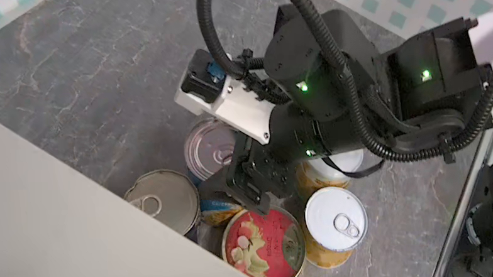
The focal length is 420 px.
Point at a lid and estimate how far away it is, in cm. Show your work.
Location: (337, 221)
Edges: (336, 187), (336, 251)
Span in the image = 251 - 187 = 64 px
Actual span ≈ 7.1 cm
Distance from the camera = focal length · actual span / span in the image = 420 · 7.1 / 64 = 46.6 cm
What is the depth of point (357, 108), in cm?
30.9
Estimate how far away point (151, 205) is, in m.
0.418
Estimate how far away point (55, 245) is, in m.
0.153
